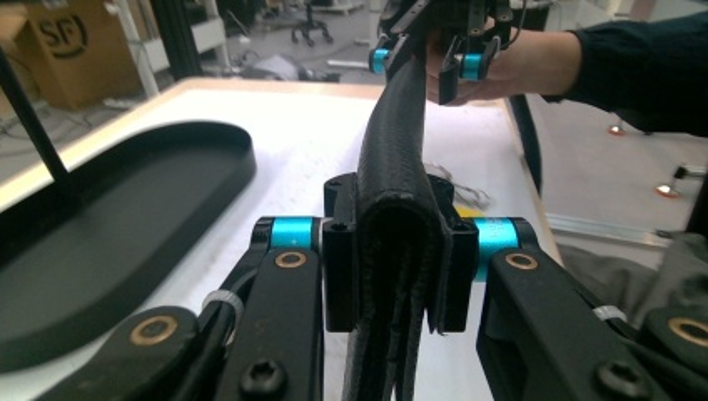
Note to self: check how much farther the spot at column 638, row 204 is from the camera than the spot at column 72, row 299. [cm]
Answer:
121.7 cm.
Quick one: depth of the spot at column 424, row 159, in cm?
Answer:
40.7 cm.
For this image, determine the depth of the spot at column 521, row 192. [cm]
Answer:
35.1 cm.
